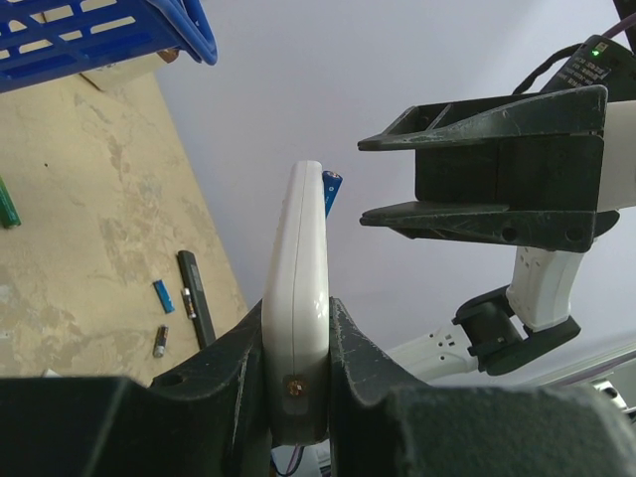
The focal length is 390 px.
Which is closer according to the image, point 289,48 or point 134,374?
point 134,374

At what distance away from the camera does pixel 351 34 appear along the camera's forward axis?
81.0 cm

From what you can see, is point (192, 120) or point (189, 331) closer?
point (189, 331)

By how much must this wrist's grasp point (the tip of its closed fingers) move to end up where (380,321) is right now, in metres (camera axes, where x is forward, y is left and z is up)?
(0.691, -0.129, -0.149)

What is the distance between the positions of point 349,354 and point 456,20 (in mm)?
900

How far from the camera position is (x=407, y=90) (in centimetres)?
81.0

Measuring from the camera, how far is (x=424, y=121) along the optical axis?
236mm

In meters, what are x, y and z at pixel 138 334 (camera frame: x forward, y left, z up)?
(0.408, 0.197, -0.098)

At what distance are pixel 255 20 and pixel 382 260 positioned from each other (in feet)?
1.897

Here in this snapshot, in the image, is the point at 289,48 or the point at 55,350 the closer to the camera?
the point at 55,350

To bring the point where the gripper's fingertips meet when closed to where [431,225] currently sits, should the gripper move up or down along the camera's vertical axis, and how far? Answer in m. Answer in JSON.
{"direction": "up", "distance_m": 0.033}

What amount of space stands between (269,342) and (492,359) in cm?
47.8

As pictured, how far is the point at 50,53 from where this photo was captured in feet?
0.657

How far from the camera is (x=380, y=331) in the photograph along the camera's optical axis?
0.841 meters

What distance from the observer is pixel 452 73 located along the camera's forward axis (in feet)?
2.637

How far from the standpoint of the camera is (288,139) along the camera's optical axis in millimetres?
821

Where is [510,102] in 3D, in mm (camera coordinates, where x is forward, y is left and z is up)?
(210, -102, 76)

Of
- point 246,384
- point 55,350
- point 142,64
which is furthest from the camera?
point 142,64

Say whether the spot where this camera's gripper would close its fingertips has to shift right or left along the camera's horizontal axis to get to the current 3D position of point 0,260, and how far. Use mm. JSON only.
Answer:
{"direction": "left", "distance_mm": 228}

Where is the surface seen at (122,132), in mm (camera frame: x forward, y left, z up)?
(549, 288, 156)

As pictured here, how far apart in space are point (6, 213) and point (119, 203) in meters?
0.182

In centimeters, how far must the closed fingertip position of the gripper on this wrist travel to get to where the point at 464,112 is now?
15.4

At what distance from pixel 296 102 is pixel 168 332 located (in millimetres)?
550

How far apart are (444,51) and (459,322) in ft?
1.908

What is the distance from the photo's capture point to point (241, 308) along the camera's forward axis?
2.523ft

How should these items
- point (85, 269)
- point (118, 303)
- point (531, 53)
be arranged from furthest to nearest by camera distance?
1. point (531, 53)
2. point (118, 303)
3. point (85, 269)

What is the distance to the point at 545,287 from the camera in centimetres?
42.3
